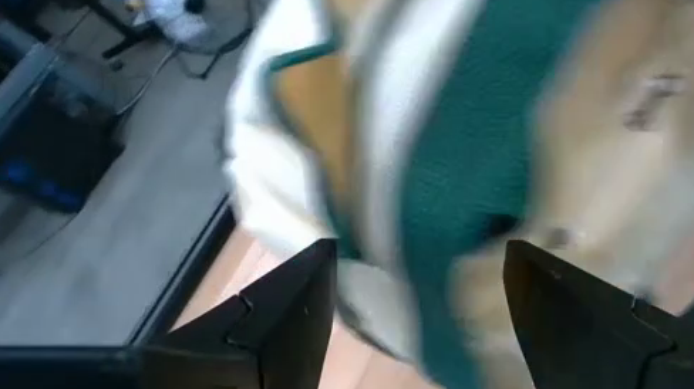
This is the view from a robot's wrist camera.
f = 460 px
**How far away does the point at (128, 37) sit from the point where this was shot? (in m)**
Roughly 3.078 meters from the viewpoint.

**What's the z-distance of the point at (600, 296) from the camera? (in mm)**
Somewhere near 73 millimeters.

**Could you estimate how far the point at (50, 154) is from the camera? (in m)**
The point at (50, 154) sits about 2.282 meters away.

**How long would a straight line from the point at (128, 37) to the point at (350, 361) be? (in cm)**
Straight line: 332.3 centimeters.

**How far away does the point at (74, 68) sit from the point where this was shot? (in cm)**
Estimated at 262.8 centimeters.

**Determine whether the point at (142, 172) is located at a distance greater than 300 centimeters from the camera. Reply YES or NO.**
NO.

